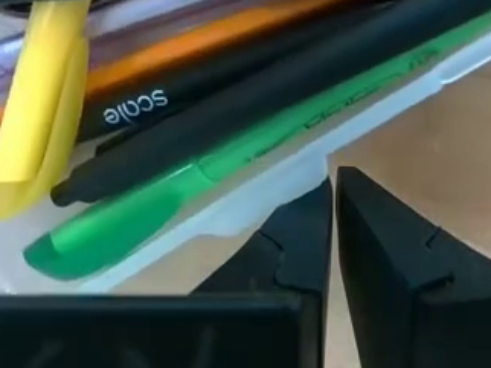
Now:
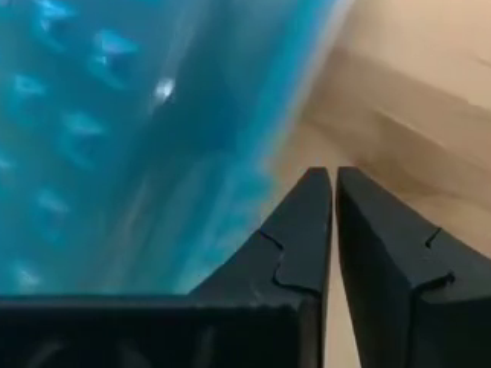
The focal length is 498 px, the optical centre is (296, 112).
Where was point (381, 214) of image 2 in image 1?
on the gripper
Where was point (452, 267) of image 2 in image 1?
on the gripper
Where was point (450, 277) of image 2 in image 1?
on the gripper
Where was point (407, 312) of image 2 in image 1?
on the gripper
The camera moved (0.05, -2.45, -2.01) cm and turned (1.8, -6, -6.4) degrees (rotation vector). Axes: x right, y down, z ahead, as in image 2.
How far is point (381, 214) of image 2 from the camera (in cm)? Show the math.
In image 1: it moves with the camera, so can't triangulate
Depth ≈ 8.1 cm
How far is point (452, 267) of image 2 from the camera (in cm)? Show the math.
In image 1: it moves with the camera, so can't triangulate
Depth ≈ 6.3 cm
